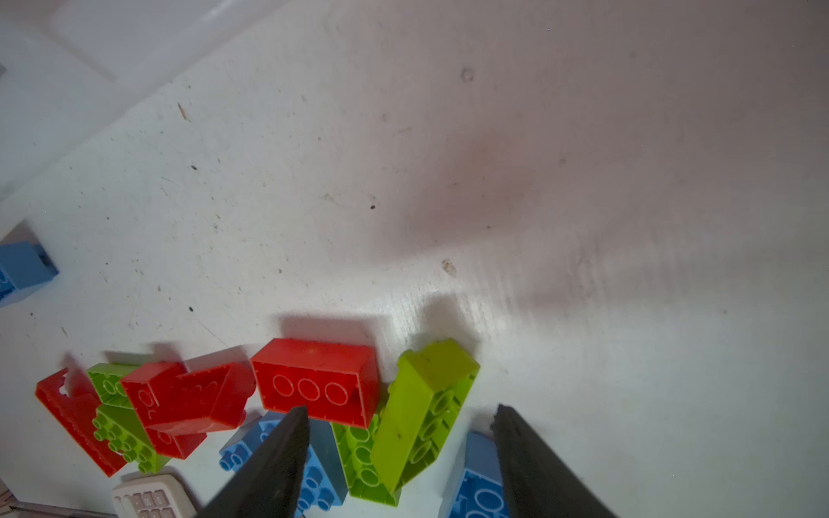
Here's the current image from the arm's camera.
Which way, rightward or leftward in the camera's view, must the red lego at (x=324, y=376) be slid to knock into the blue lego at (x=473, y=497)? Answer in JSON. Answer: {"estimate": "rightward"}
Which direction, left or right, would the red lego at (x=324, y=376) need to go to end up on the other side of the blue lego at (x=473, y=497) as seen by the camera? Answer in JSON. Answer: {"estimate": "right"}
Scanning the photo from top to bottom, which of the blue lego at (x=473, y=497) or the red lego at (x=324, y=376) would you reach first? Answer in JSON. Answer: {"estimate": "the red lego"}
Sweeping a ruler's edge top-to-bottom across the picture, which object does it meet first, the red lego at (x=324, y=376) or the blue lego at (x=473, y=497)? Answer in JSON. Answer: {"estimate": "the red lego"}
